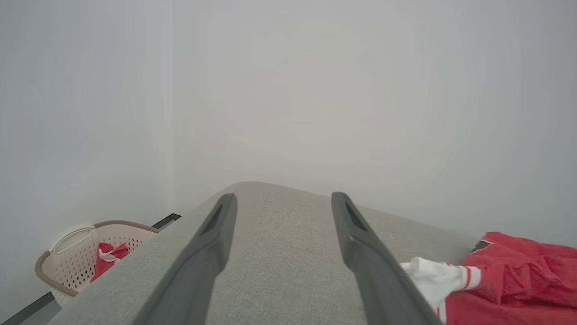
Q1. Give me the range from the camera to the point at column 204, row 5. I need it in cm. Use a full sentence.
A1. From the lens, the point at column 204, row 5 is about 63.2 centimeters away.

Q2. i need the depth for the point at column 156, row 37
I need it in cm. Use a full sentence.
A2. The camera sees the point at column 156, row 37 at a depth of 65.5 centimeters.

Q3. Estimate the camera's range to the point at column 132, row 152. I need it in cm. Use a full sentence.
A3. The camera sees the point at column 132, row 152 at a depth of 69.7 centimeters.

